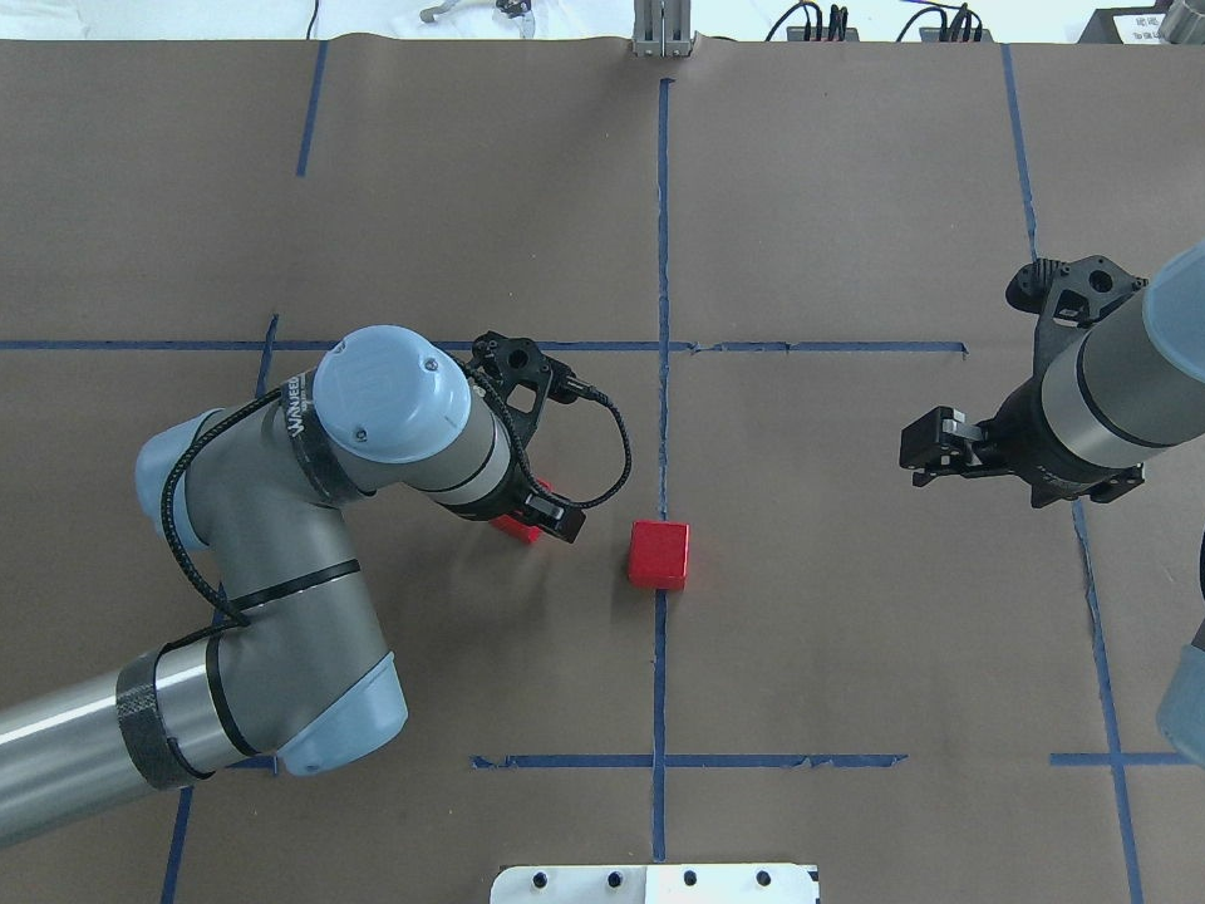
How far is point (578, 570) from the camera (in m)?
0.815
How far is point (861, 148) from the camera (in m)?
0.984
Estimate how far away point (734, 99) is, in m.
1.016
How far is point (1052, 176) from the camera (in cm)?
97.7
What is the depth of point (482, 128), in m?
0.988
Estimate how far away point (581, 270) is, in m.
0.930
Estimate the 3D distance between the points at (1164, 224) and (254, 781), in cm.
105.3
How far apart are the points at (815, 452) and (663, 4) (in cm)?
52.3
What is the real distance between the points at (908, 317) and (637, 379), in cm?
28.8
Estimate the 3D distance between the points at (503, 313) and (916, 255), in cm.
44.1
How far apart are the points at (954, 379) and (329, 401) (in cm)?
62.4
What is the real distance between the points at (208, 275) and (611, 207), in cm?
43.2
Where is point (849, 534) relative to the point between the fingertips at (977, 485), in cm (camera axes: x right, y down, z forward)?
-6.6, 5.2, 16.3
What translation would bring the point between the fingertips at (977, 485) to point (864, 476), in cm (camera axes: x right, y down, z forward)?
-4.7, -0.1, 18.8
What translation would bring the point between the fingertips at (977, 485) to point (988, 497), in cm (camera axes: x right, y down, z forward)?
7.2, 1.9, 18.2
